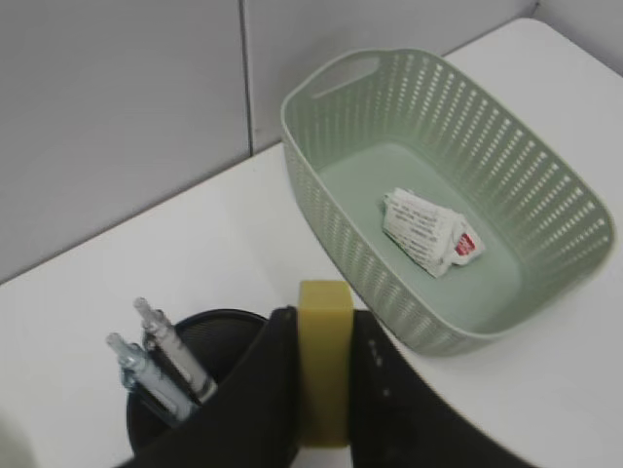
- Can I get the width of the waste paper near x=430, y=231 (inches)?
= 1.8
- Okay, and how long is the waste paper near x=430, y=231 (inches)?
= 3.1
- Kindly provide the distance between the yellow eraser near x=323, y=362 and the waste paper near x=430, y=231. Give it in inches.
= 10.4
